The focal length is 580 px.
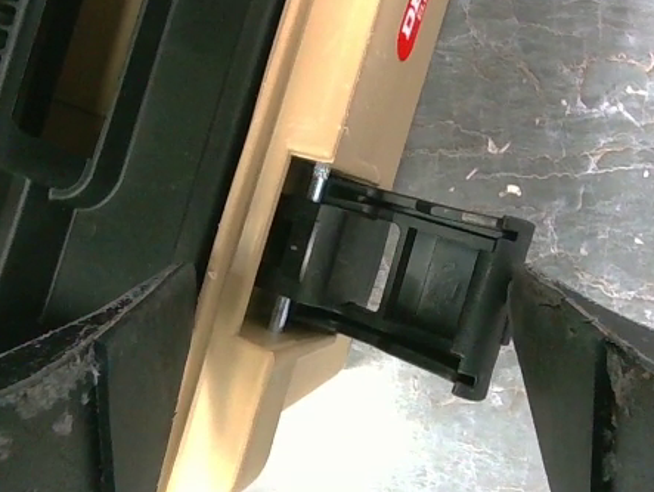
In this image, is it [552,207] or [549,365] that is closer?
[549,365]

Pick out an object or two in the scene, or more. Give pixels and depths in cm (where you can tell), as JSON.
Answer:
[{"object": "black latch", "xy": [399, 275], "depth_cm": 16.3}, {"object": "black tray", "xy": [52, 31]}]

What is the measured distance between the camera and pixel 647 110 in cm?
27.1

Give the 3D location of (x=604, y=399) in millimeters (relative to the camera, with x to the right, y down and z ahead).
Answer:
(45, 25, 93)

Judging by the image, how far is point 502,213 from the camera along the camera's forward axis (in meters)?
0.296

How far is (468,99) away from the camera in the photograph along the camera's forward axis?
304 mm

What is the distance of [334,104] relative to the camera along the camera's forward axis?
0.480 ft

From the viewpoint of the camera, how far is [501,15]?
29.9 centimetres

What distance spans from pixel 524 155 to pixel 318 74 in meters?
0.179

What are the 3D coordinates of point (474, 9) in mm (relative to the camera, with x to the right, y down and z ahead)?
(81, -129, 305)

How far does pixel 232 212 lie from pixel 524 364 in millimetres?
80

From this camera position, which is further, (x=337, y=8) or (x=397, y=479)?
(x=397, y=479)

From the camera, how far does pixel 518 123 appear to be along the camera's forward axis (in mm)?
294

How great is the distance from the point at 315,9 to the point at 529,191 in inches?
7.17

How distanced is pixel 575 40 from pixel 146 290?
0.257 m

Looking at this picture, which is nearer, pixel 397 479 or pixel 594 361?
pixel 594 361

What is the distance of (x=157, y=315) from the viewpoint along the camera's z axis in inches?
4.90

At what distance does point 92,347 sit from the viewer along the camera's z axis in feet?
0.317
